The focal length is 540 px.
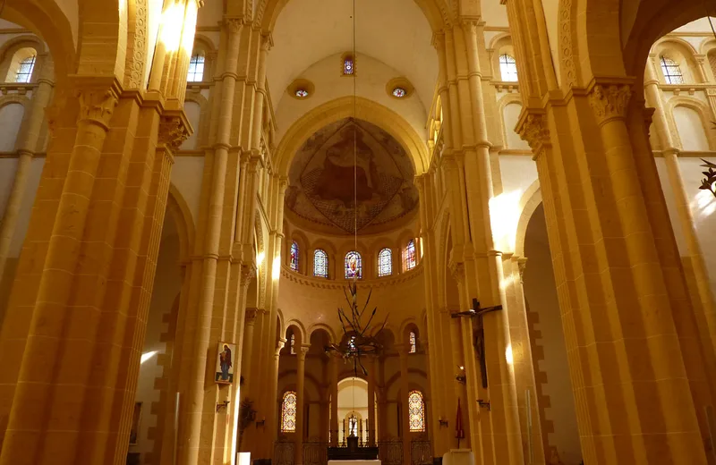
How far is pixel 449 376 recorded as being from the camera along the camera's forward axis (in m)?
18.0

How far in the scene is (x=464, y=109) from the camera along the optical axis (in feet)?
52.1

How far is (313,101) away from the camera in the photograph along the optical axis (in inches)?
995

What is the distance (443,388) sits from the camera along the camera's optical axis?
18547 mm

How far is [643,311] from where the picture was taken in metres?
6.43

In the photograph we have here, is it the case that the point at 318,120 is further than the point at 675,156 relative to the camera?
Yes

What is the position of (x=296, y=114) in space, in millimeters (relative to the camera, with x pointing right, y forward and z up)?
(-2871, 25094, 5511)

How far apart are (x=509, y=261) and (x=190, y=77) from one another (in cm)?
1156

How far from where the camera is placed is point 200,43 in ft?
57.8

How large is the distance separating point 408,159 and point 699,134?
52.3 ft

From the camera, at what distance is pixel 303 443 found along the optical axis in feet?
92.9

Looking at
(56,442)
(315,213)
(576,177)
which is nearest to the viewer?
(56,442)

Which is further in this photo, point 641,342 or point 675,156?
point 675,156

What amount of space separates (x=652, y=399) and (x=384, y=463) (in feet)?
76.8

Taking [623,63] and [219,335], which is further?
[219,335]

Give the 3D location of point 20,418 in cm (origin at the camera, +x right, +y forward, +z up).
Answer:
(-364, 578, -201)

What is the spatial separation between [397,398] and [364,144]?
14464 mm

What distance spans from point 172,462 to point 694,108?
56.9 feet

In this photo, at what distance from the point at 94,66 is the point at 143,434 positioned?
43.2ft

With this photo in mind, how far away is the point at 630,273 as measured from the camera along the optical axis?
6.67m

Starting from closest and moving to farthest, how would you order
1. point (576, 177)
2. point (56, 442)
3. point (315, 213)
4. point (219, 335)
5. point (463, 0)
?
point (56, 442) < point (576, 177) < point (219, 335) < point (463, 0) < point (315, 213)

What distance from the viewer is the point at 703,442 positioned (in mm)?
5938

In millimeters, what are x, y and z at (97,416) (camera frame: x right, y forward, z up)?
(-3029, 6223, -2136)
